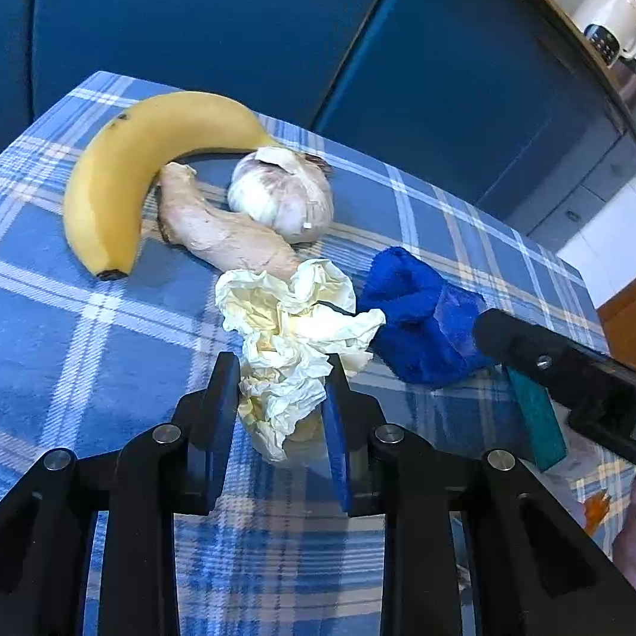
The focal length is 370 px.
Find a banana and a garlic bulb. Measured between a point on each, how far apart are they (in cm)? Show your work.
Banana: pixel (135, 164), depth ≈ 15.2 cm
Garlic bulb: pixel (282, 200), depth ≈ 16.9 cm
Offset in the image plane ≈ 6.8 cm
Depth offset = 16.9 - 15.2 = 1.7 cm
Total distance = √(offset in the image plane² + depth offset²) = √(6.8² + 1.7²) = 7.0 cm
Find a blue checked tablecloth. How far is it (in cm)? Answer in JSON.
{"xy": [10, 337], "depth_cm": 11.2}
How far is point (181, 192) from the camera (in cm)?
16.3
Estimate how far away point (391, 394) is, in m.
0.160
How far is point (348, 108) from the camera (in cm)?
47.3
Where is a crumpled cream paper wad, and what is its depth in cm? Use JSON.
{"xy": [290, 337], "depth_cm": 11.8}
